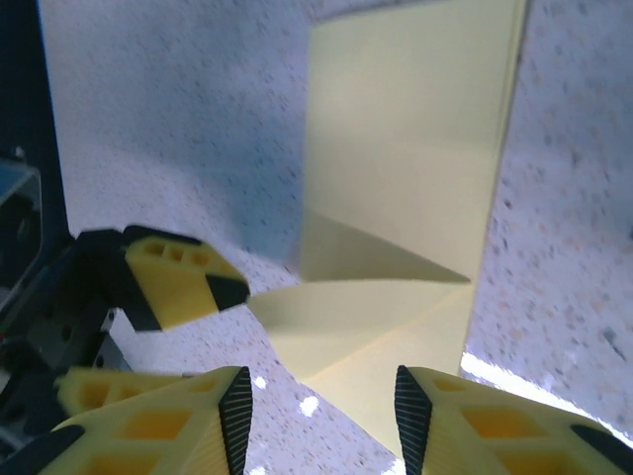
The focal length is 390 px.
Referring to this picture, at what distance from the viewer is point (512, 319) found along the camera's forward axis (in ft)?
0.438

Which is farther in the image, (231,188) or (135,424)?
(231,188)

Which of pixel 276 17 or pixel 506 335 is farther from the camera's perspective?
pixel 276 17

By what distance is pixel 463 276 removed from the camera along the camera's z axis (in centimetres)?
14.4

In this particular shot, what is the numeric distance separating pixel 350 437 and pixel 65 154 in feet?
1.937

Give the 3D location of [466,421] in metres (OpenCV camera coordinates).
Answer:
(0.026, 0.031, 0.066)

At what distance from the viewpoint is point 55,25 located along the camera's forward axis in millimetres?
491

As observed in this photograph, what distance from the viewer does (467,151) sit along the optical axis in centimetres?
13.5

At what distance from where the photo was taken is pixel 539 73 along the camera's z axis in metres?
0.115

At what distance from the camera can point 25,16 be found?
0.579 m

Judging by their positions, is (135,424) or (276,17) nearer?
(135,424)

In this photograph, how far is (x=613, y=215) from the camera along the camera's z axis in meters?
0.108

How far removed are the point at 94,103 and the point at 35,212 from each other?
13.48 inches

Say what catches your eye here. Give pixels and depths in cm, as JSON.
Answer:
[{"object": "paper", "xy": [406, 148], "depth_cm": 15.3}]

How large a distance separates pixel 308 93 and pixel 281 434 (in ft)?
0.707

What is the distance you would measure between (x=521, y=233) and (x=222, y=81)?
0.637 ft

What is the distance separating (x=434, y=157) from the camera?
14.5 centimetres

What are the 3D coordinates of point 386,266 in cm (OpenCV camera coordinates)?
(3.0, 1.1, 17.0)
